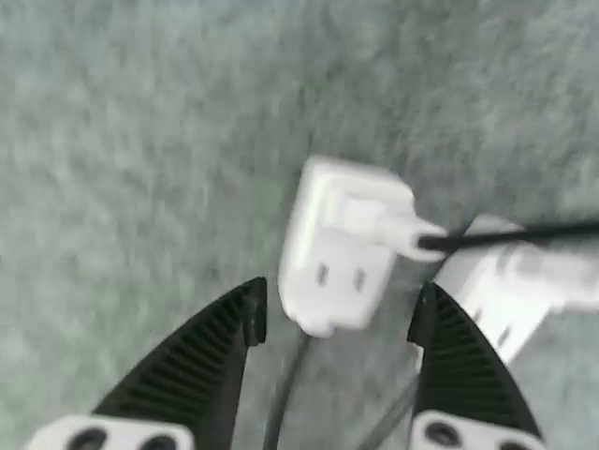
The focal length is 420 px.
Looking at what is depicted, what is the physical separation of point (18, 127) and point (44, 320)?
0.229 feet

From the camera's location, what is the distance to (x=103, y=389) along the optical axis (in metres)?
0.17

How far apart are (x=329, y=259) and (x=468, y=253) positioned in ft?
0.16

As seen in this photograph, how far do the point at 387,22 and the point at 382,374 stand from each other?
126 mm

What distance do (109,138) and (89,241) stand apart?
37 millimetres

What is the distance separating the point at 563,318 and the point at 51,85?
0.19 meters

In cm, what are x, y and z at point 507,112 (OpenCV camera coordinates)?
(6.8, -3.5, 13.7)

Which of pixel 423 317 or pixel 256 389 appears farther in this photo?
pixel 256 389

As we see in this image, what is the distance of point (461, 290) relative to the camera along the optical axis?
0.14 metres

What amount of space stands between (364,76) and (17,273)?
139 mm

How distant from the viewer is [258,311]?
0.12m

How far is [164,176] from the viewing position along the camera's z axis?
14.3cm

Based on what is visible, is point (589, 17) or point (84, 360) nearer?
point (589, 17)

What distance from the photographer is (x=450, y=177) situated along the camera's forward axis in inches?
5.64

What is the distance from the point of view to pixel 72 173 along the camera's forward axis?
143mm

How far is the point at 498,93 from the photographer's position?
0.14 m

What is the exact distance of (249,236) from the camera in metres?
0.15

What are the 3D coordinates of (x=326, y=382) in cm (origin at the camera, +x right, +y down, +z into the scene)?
(1.2, 6.3, 16.7)

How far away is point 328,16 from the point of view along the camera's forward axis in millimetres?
130

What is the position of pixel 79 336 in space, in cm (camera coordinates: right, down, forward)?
(-8.1, 4.3, 16.0)
